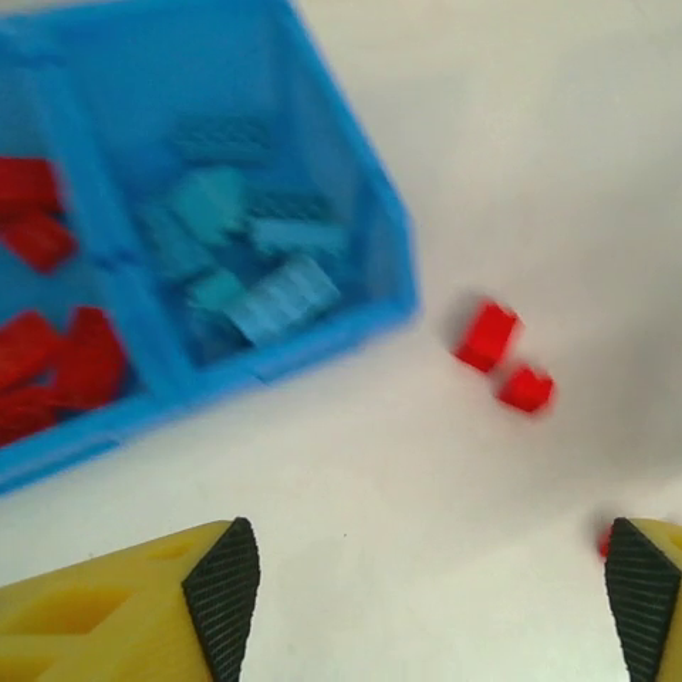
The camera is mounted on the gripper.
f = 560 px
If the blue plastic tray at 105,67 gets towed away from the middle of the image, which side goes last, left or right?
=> right
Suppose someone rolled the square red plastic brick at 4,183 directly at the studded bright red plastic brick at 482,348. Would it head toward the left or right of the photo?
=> right
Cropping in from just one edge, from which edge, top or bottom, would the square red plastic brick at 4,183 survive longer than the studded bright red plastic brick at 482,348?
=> bottom
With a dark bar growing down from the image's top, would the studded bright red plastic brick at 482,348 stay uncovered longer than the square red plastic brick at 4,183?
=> yes
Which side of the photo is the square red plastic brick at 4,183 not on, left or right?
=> right
